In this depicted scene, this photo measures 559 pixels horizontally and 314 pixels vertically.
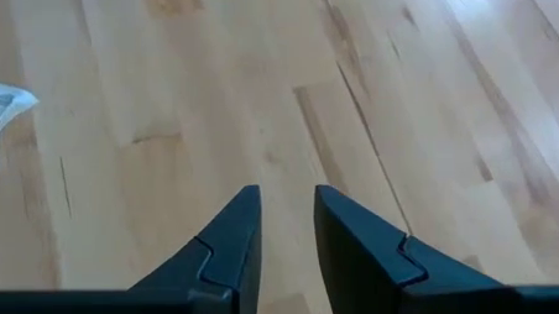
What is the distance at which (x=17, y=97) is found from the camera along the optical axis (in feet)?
0.81

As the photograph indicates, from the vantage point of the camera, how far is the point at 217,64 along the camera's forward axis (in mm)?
292

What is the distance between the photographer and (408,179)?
30.1 cm

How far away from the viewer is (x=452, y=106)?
0.33 m

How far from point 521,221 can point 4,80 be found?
380 millimetres

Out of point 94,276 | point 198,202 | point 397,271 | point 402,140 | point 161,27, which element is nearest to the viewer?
point 397,271

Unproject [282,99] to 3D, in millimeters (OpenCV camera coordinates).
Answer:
(2, -43, 296)

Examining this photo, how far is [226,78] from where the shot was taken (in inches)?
11.42

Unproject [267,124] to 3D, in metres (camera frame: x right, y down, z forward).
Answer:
(-0.009, -0.024, 0.287)

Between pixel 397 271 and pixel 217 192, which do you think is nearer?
pixel 397 271

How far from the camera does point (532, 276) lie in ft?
0.99

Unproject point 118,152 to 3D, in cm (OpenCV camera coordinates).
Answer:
(-10.5, -0.3, 25.5)

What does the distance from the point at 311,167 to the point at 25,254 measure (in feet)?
0.61

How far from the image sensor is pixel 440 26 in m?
0.35

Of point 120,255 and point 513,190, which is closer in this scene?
point 120,255

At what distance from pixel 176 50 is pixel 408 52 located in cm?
19.0

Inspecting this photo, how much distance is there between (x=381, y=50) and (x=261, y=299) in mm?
215

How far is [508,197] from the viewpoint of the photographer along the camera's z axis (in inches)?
12.51

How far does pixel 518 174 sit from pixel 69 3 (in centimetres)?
36.6

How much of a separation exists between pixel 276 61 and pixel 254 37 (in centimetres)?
2.6

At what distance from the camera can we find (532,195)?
0.32m

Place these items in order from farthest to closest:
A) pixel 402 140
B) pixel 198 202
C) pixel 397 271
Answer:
pixel 402 140
pixel 198 202
pixel 397 271

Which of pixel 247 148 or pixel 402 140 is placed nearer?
pixel 247 148
